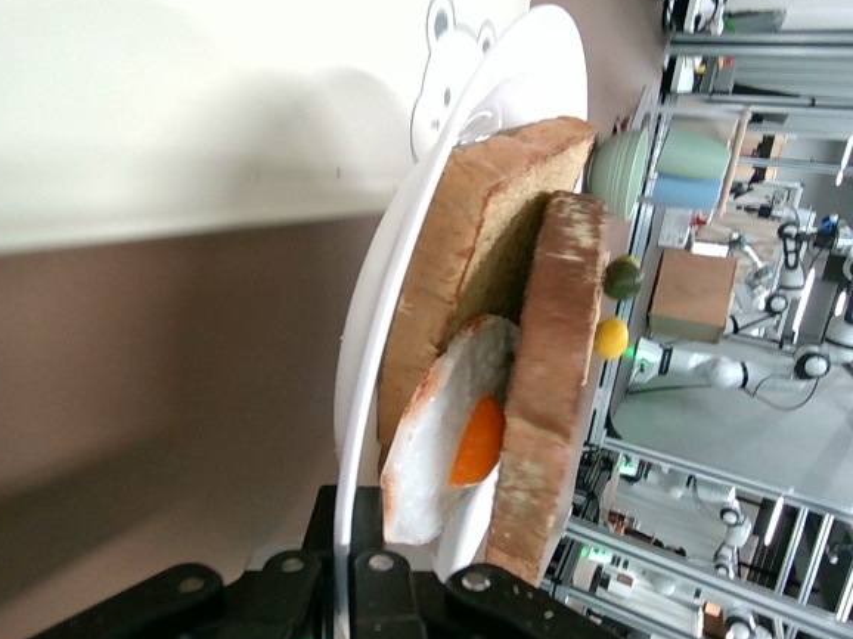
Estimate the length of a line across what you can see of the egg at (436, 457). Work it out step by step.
Physical size ≈ 7.3 cm
Edges: (408, 544), (481, 318)
Apparent size = √((481 − 408)² + (544 − 318)²) = 237 px
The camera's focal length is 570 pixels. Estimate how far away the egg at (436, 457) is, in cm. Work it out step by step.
Depth = focal length × physical size / apparent size = 570 × 7.3 / 237 = 17.6 cm
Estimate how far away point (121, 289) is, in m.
0.164
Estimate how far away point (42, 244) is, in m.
0.139
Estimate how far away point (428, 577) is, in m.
0.121
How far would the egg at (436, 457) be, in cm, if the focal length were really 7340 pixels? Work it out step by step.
Depth = focal length × physical size / apparent size = 7340 × 7.3 / 237 = 226.1 cm
